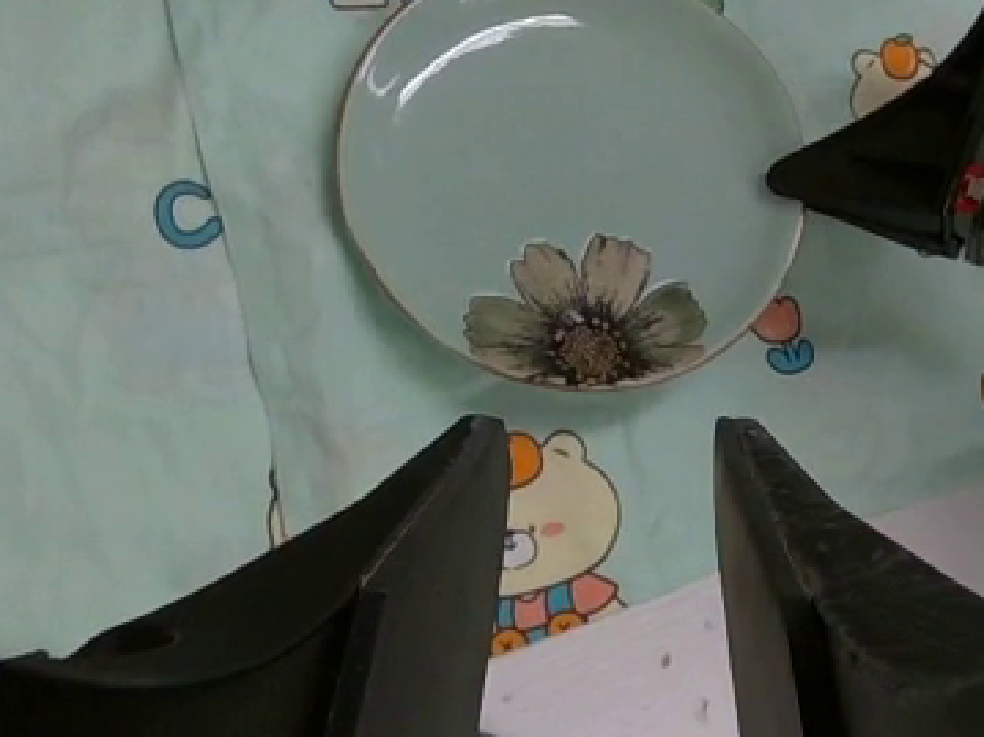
In the left-right direction, the plate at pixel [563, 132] is displaced from the claw by 1.2 inches to the left.
The fingertips would come level with the cloth at pixel [105, 305] after a forward move of 6.7 inches.
For the fingers to line up with the cloth at pixel [105, 305], the hand should shift 7.5 inches to the left.
For the fingertips to be even with the plate, the arm must advance 11.2 inches.
